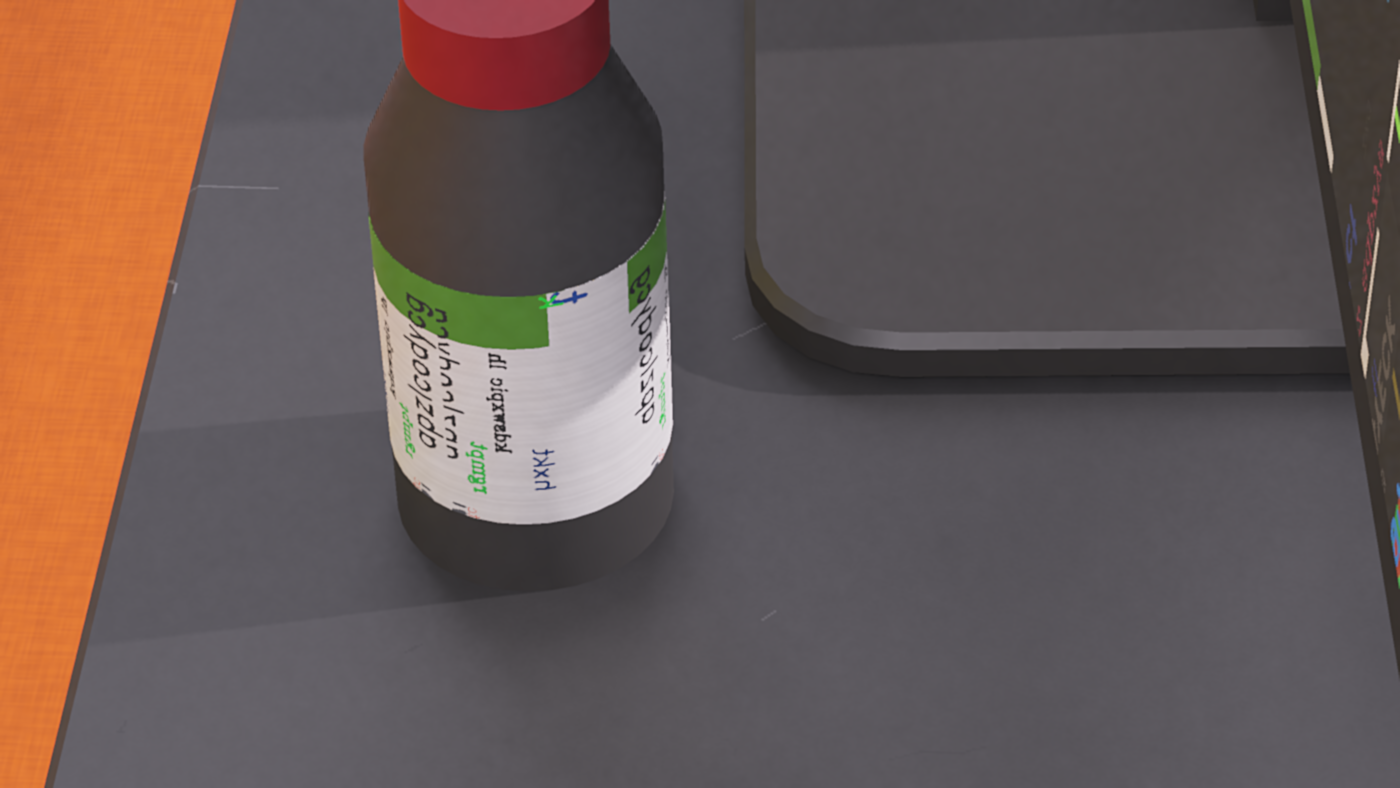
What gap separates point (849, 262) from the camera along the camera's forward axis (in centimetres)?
66.3

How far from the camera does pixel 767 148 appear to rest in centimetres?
68.5

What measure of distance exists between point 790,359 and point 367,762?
10.8cm

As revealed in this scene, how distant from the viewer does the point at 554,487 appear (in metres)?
0.608

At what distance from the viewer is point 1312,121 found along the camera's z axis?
0.566 m

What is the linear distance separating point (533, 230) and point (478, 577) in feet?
0.240

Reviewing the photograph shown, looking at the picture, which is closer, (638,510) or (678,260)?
(638,510)

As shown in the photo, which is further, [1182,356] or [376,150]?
[1182,356]

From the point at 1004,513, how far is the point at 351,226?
0.425ft

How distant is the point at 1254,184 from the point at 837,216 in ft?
0.232

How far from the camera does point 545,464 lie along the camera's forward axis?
605 mm

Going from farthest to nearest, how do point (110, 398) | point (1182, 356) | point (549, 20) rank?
point (110, 398), point (1182, 356), point (549, 20)

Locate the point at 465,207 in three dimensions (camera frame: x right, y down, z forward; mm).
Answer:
(-34, -27, 573)

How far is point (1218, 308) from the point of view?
0.653 meters

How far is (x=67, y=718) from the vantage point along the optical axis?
607 millimetres

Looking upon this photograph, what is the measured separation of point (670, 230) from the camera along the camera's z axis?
685mm

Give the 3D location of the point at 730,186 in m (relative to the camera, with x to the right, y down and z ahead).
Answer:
(0.005, -0.036, 0.693)
